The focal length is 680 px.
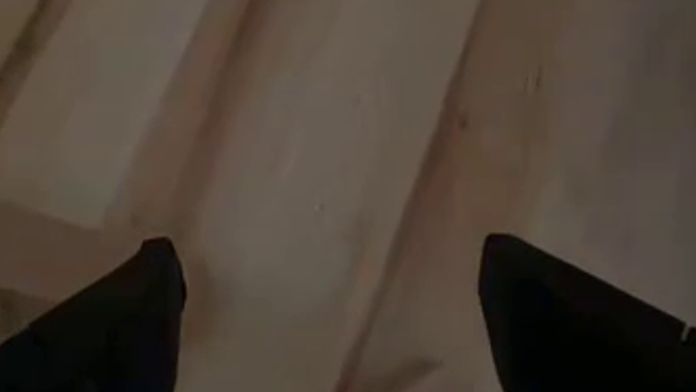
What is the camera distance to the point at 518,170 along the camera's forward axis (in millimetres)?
256

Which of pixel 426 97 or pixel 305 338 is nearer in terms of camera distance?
pixel 305 338

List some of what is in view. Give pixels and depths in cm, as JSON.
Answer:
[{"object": "plain wooden block", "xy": [116, 59], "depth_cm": 22.6}]

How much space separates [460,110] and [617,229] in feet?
0.239

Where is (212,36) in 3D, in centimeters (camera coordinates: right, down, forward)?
(-4.8, -5.7, 23.6)

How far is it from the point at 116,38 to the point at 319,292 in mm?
112

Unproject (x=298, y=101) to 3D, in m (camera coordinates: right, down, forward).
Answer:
(-0.018, -0.034, 0.240)

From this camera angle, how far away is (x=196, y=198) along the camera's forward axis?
0.226m

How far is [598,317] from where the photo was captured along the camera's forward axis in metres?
0.082

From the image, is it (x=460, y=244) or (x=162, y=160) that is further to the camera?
(x=460, y=244)

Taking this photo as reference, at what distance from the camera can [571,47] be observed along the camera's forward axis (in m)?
0.269

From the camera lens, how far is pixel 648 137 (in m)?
0.271

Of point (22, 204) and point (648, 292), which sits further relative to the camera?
point (648, 292)

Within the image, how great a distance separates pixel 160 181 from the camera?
0.736ft

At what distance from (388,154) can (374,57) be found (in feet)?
0.119

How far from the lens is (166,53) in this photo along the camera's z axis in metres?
0.231

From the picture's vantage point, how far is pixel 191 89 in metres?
0.231

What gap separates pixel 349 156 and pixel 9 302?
121 mm
